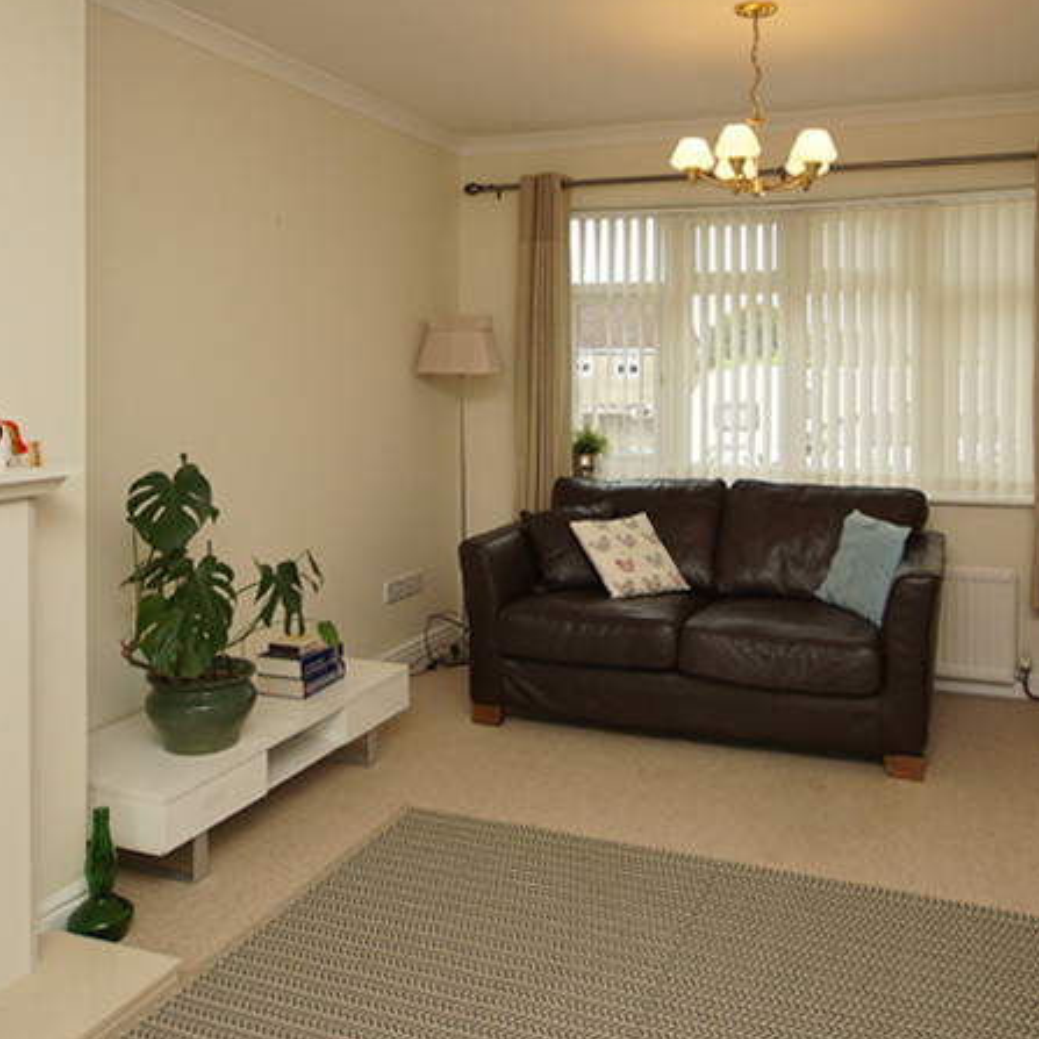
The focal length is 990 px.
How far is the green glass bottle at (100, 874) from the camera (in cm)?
232.3
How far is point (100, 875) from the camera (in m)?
2.26
